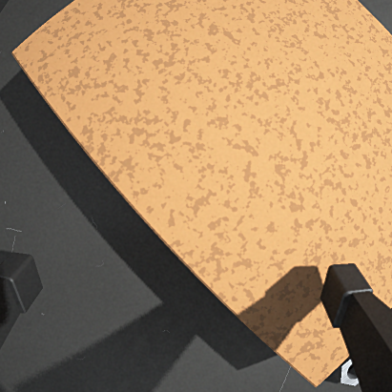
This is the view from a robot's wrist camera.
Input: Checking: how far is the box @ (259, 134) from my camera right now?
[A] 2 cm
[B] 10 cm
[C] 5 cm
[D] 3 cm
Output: [B] 10 cm
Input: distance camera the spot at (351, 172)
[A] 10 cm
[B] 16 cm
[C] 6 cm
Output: [A] 10 cm
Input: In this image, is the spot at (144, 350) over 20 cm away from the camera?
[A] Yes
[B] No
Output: [B] No
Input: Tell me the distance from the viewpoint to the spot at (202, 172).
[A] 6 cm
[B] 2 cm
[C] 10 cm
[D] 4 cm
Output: [C] 10 cm
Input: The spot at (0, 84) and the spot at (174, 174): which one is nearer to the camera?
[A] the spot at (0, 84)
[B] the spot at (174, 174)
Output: [B] the spot at (174, 174)
